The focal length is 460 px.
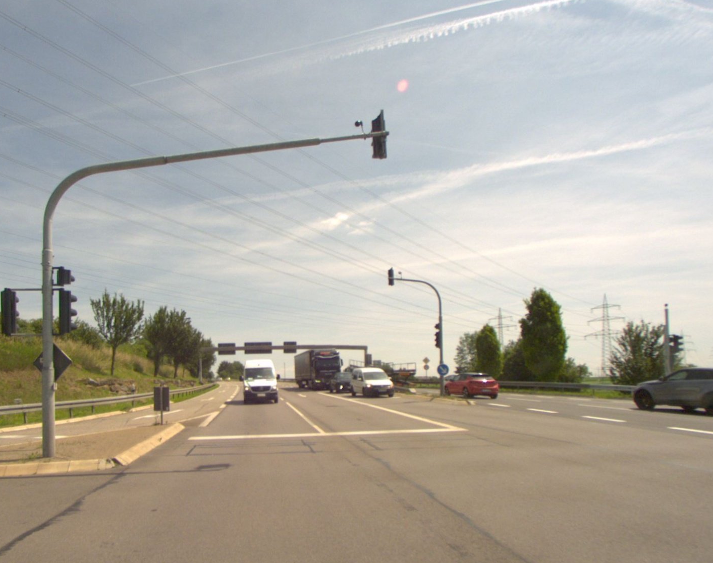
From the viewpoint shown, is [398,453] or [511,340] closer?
[398,453]

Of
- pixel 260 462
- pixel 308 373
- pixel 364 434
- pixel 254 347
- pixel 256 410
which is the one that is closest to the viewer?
pixel 260 462

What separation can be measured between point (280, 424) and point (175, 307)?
98.9ft

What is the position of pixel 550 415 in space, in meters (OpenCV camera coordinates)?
(6.52, 4.77, 17.20)

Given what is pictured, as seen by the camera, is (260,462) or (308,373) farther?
(308,373)

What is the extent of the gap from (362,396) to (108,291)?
18293 mm

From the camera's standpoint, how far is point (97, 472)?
6.62 m

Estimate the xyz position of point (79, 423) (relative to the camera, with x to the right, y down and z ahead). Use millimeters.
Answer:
(-11655, 5722, 16765)

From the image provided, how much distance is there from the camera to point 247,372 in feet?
83.8

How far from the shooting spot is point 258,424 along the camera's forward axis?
1464 cm

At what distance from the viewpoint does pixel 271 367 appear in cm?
2718

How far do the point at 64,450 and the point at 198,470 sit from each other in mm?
3507

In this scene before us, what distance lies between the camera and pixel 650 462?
28.2 ft

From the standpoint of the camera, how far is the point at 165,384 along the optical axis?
38.1 m

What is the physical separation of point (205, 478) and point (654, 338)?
38.2 metres

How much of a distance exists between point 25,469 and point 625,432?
45.4 ft

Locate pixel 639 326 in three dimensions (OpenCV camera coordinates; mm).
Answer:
(18985, 3650, 37286)

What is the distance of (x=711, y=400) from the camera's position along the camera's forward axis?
17.3 m

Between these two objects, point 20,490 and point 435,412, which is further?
point 435,412

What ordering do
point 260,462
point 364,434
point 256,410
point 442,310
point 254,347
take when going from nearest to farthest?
point 260,462 → point 364,434 → point 256,410 → point 442,310 → point 254,347

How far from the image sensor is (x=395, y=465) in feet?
26.5

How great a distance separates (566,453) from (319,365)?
34.8 metres

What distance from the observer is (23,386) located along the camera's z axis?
62.5 feet
